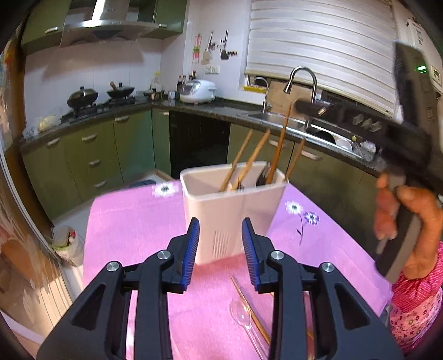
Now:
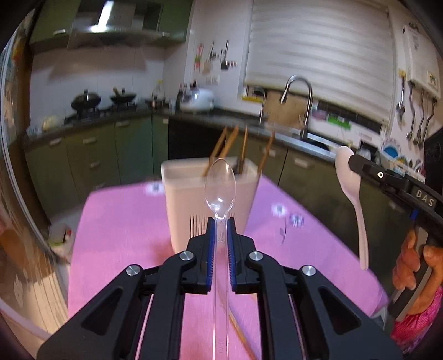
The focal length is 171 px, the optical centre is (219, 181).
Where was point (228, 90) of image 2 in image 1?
[229, 80]
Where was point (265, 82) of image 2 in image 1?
[268, 72]
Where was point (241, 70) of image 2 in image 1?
[242, 60]
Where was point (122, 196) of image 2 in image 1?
[129, 199]
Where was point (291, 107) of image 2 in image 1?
[295, 97]
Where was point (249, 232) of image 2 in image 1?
[269, 232]
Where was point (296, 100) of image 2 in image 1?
[300, 90]
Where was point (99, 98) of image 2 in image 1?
[96, 94]
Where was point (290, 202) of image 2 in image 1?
[305, 200]
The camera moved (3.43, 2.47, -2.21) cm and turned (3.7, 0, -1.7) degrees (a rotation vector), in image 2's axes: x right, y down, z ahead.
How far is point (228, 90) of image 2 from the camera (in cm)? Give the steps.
Same point in image 1: (229, 80)
Lens distortion: too large to triangulate
Estimated depth ≈ 152.5 cm
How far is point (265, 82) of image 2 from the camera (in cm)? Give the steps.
Same point in image 1: (268, 72)
Lens distortion: too large to triangulate
Estimated depth ≈ 134.0 cm
